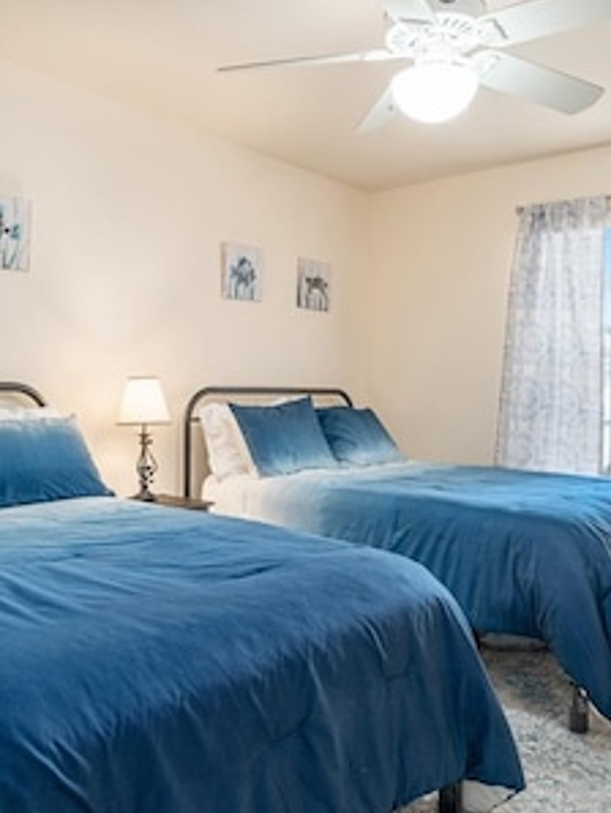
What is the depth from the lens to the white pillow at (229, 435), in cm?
400.6
